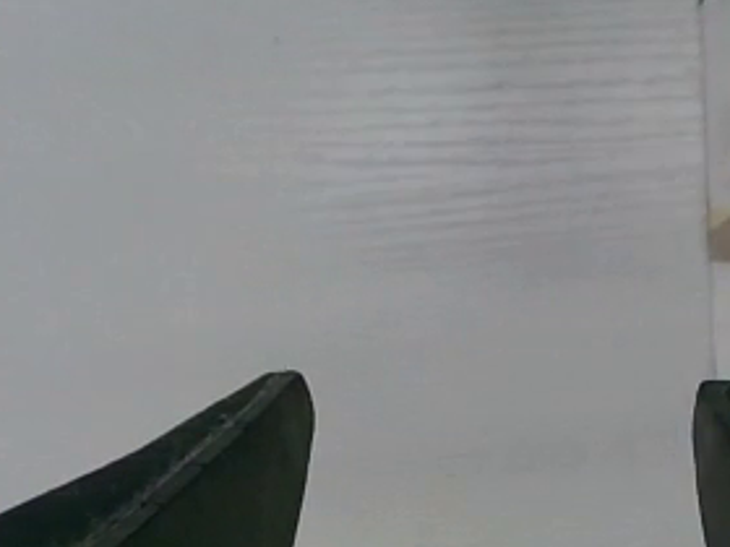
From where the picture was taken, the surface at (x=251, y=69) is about 0.27 m away.
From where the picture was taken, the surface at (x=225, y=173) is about 0.28 m away.
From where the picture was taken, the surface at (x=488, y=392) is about 0.30 m away.
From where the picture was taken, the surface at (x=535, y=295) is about 0.29 m away.
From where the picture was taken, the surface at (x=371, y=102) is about 0.27 m away.
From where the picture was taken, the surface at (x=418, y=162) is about 0.27 m away.
